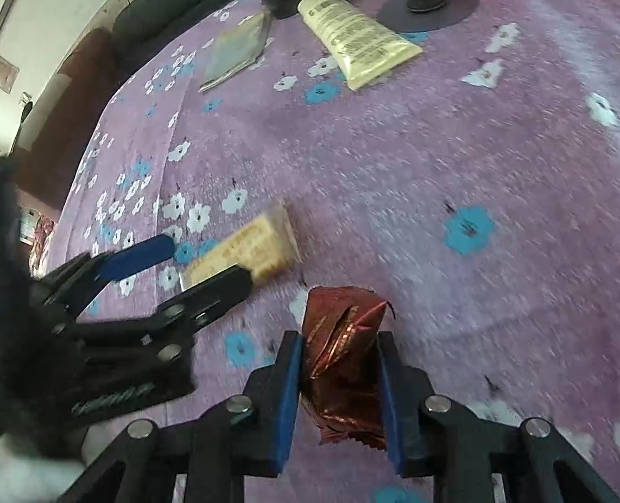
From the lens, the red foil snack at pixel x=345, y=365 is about 0.105 meters away.
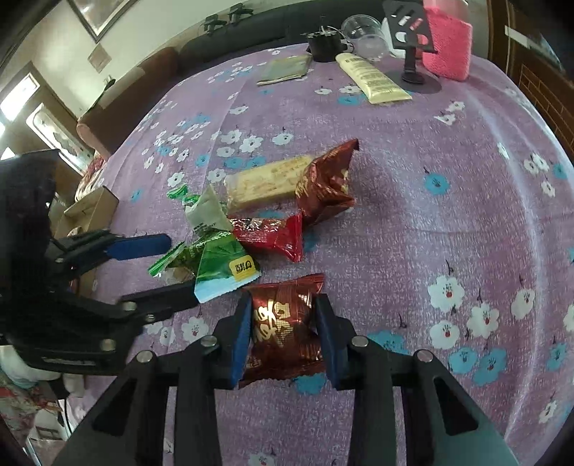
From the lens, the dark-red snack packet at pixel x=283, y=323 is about 0.098 meters away.
